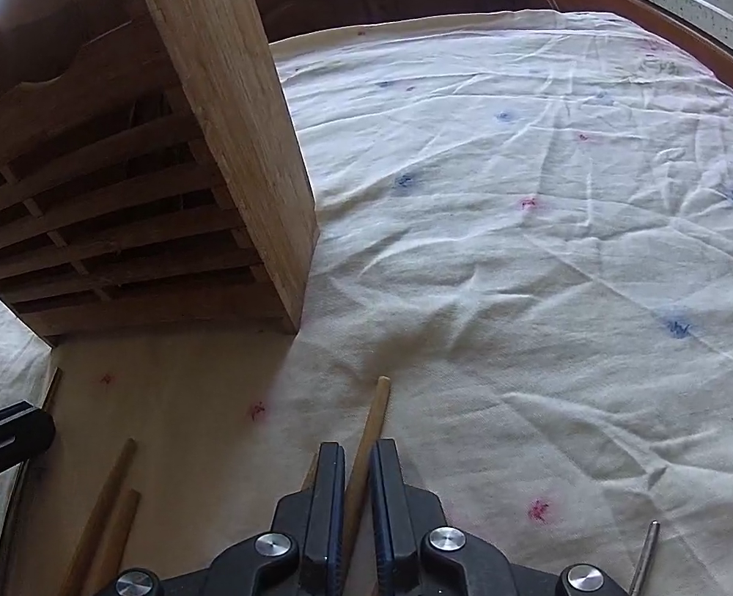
- I want to know how far the wooden chopstick at 375,415 is from the camera.
[a] 0.133 m
[b] 0.069 m
- [a]
- Between the point at 628,476 and the point at 560,155, which is at greater depth?
[a] the point at 560,155
[b] the point at 628,476
- [a]
- Measure how far the point at 649,312 and the wooden chopstick at 375,415 are from each other.
[a] 0.047 m
[b] 0.022 m
[c] 0.220 m
[d] 0.102 m
- [d]
- Which one is closer up, the point at 492,74 or the point at 668,370?
[a] the point at 492,74
[b] the point at 668,370
- [b]
- Is the camera more than 0.3 m away from the point at 643,234?
[a] Yes
[b] No
- [b]
- How much distance separates the camera from the point at 155,561?
[a] 0.175 m
[b] 0.071 m
[c] 0.112 m
- [c]
